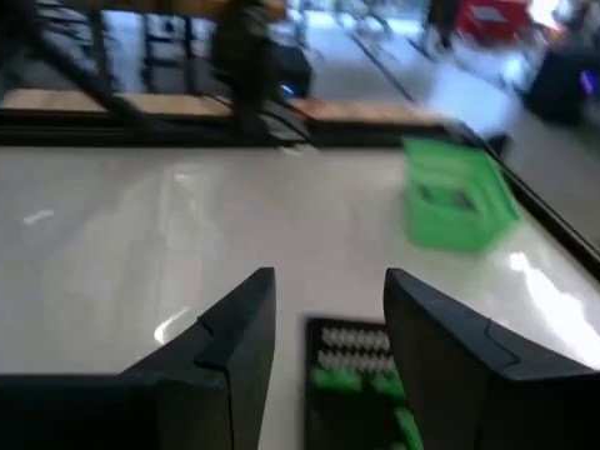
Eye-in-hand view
(1) For the log: distance between point column 383, row 421 and point column 188, row 139?
(a) 0.428 m
(b) 0.896 m
Solution: a
(2) Point column 410, row 416 vs point column 105, row 136, which is nearer the lens?
(a) point column 410, row 416
(b) point column 105, row 136
Solution: a
(3) Looking at this photo, is point column 188, row 139 or point column 160, row 190 farther from where the picture was taken?
(a) point column 160, row 190
(b) point column 188, row 139
Solution: b
(4) I'd like the distance from the camera to point column 20, row 258.
(a) 0.136 m
(b) 0.608 m
(c) 0.369 m
(d) 0.224 m
Solution: c
(5) Point column 383, row 421 is how far from the camera?
(a) 0.064 m
(b) 0.136 m
(c) 0.289 m
Solution: c
